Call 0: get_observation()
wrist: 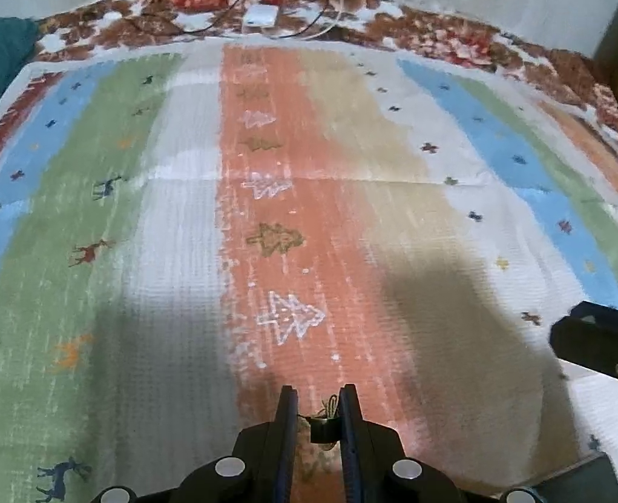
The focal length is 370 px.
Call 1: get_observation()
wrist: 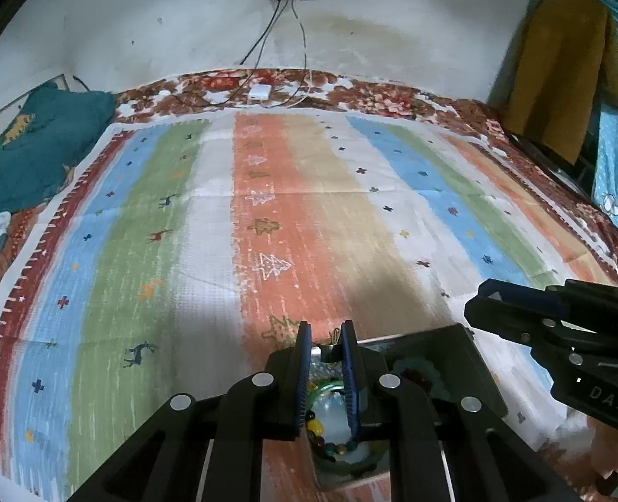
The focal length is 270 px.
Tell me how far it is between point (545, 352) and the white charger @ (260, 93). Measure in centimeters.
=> 95.2 cm
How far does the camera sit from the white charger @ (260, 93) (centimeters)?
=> 78.1 cm
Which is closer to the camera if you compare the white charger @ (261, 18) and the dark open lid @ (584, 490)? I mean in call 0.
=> the dark open lid
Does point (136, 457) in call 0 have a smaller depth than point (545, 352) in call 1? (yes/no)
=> no
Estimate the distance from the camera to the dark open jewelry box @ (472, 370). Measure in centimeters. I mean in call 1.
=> 16.3 cm
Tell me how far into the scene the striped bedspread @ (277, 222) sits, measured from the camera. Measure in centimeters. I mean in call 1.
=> 35.0 cm
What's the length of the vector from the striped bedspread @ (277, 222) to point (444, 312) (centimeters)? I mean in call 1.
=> 23.5 cm
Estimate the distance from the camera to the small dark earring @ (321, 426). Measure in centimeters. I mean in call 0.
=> 11.1 cm
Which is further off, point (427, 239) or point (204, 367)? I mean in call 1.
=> point (427, 239)
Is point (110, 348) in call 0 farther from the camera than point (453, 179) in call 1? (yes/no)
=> no
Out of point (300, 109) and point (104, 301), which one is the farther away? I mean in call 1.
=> point (300, 109)
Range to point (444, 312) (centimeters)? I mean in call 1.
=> 26.7 cm
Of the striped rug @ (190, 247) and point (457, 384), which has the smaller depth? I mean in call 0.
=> point (457, 384)
